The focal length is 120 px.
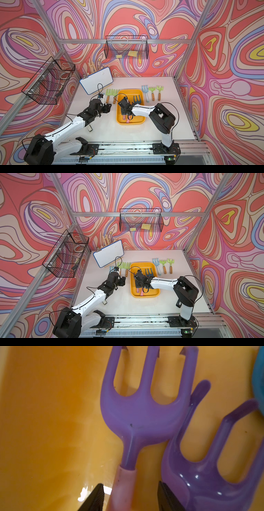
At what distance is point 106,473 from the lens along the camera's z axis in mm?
122

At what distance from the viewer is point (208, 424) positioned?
0.354 ft

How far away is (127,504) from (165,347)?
13.8cm

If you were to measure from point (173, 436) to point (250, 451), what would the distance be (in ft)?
0.234

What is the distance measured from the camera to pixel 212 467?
9.8cm

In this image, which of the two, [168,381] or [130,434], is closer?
[130,434]

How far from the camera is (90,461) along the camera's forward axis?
4.89 inches

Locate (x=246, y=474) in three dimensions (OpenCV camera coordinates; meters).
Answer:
(0.098, 0.037, 0.100)

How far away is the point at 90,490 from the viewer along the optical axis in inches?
4.85

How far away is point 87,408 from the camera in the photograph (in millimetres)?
121

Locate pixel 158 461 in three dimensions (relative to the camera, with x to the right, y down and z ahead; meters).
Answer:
(0.026, 0.030, 0.113)

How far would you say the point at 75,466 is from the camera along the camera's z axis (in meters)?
0.121

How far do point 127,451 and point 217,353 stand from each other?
0.121m

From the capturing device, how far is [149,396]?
0.095m

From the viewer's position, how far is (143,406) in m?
0.093

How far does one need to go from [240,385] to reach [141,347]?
101mm

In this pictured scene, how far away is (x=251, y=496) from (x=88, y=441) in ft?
0.496

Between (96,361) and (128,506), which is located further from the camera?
(96,361)

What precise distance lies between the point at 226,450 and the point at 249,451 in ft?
0.061

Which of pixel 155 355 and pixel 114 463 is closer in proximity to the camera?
pixel 155 355

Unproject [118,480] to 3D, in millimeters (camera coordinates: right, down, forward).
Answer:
(-10, 38, 93)
